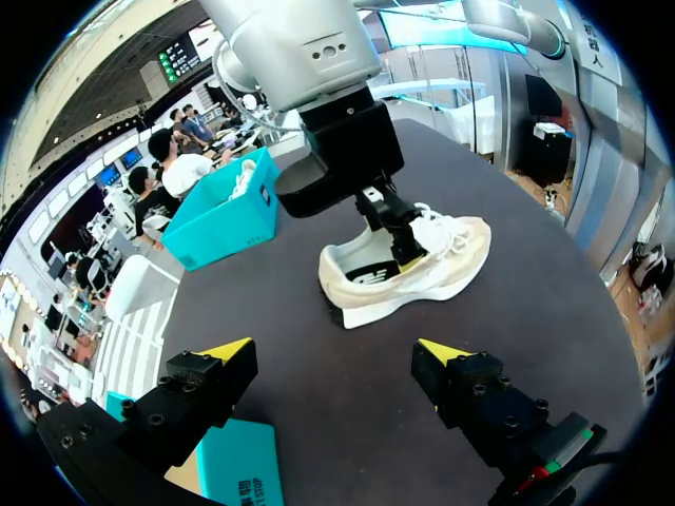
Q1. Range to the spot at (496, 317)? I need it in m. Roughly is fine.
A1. 0.26 meters

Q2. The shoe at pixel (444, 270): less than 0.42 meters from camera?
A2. Yes

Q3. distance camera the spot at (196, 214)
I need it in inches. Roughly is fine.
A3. 26 inches

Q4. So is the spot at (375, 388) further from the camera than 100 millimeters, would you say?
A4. Yes

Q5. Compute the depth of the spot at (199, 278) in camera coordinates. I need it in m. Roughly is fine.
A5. 0.52 meters

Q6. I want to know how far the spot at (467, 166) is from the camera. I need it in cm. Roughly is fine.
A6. 51 centimeters

